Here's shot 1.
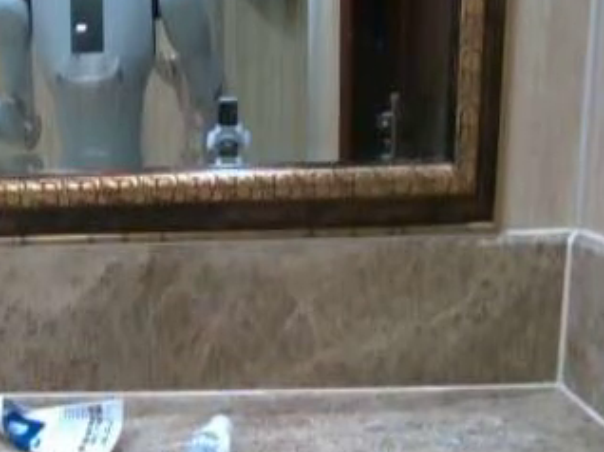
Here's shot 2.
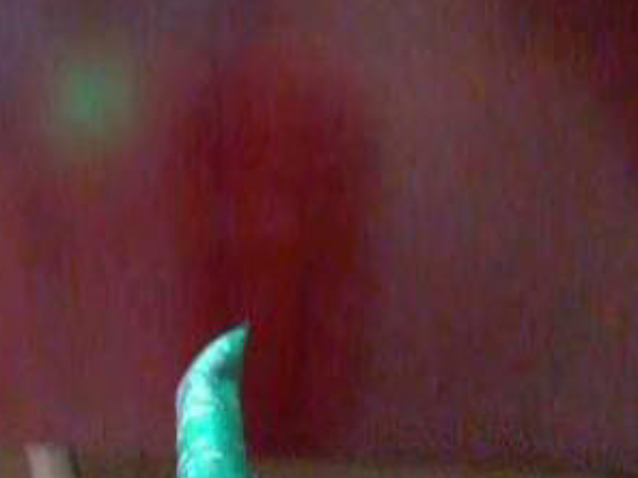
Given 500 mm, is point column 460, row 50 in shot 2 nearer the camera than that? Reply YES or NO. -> YES
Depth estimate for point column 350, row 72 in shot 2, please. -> Point column 350, row 72 in shot 2 sits about 425 mm away.
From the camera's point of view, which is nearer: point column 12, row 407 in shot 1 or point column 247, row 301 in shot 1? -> I'd say point column 12, row 407 in shot 1.
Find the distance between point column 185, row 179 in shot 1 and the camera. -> Its depth is about 558 mm.
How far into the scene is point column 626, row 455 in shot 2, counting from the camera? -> Point column 626, row 455 in shot 2 sits about 587 mm away.
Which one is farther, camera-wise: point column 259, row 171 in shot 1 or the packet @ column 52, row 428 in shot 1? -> point column 259, row 171 in shot 1
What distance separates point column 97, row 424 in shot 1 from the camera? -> Estimated at 483 mm.
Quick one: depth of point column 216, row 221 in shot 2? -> That's 463 mm.
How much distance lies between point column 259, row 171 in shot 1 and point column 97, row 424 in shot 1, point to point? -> 220 mm
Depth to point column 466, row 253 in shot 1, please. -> Point column 466, row 253 in shot 1 sits about 602 mm away.
